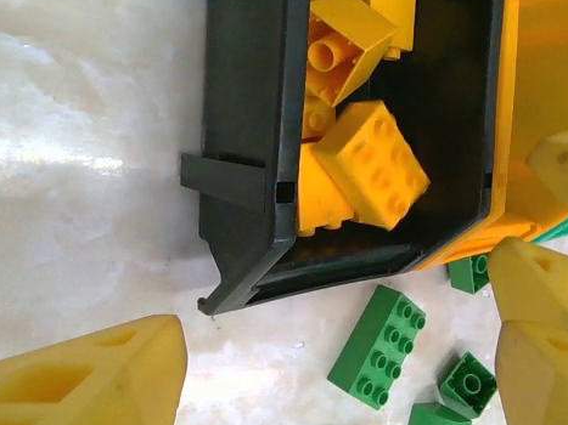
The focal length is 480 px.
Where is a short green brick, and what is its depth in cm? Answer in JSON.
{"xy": [468, 387], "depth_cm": 34.6}
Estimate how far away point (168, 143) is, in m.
0.20
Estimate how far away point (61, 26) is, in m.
0.17
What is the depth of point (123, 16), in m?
0.19
